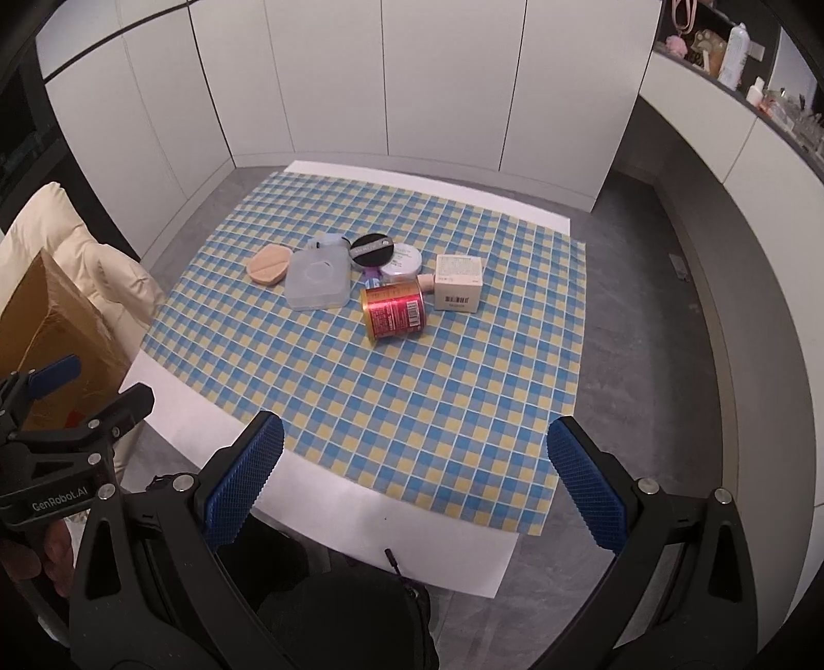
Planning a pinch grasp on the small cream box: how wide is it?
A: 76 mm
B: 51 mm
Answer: B
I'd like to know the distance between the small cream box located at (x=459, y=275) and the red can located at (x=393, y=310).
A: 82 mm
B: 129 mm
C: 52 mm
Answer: A
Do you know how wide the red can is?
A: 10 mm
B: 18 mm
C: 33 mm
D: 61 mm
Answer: D
